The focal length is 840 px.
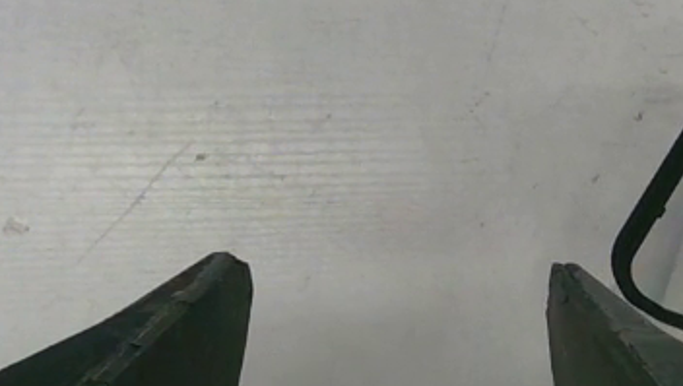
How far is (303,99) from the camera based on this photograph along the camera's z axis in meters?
0.34

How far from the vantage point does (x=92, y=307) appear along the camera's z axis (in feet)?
1.06

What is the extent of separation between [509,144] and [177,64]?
135mm

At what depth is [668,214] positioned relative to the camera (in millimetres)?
343

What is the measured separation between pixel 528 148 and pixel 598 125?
32 mm

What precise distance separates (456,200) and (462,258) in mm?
23

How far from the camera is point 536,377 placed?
33.3cm

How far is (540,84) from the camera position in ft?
1.12

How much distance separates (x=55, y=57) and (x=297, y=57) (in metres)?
0.09

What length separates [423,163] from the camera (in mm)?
336

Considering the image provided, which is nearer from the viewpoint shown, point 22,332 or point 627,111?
point 22,332

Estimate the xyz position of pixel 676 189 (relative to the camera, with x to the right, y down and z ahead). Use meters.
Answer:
(0.142, -0.002, 0.344)

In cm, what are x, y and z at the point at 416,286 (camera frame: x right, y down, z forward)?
(3.0, 3.7, 33.3)

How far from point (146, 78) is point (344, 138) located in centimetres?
7.9

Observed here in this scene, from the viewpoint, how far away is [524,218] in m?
0.34

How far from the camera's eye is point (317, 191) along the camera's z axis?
33.2 cm

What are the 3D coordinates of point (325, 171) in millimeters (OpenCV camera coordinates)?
(-6, -9, 333)

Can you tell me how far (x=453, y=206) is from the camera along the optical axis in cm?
33.6

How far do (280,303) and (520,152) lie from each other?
11.4cm
